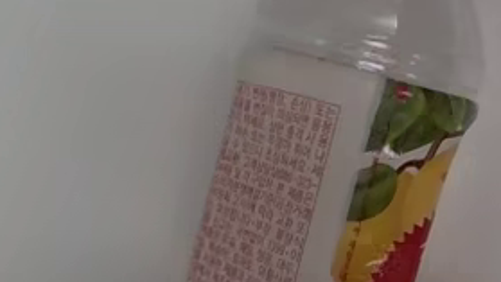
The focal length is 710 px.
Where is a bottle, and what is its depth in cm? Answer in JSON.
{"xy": [347, 112], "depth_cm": 16.8}
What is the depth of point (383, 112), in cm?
16.8
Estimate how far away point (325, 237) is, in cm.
17.3
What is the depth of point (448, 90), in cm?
17.3
